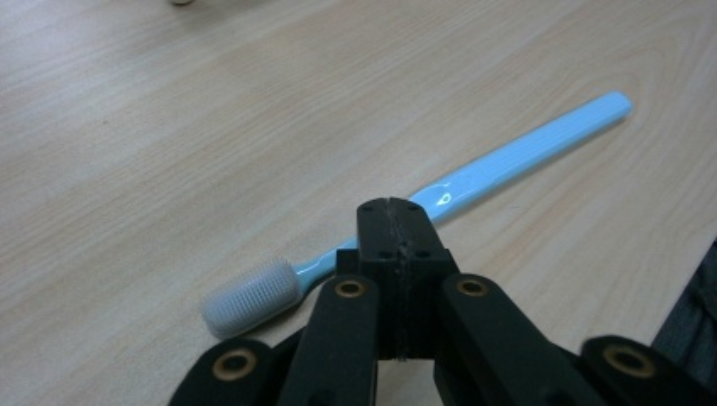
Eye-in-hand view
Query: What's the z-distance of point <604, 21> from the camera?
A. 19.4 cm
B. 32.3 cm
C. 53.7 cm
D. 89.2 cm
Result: A
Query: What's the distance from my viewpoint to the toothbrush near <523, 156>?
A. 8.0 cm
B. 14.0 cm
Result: B
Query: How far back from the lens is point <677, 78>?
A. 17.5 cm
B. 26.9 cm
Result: A
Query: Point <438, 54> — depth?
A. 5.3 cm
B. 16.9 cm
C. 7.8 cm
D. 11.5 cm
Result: B
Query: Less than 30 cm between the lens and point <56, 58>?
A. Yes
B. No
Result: A
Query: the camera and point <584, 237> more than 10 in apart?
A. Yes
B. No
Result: B
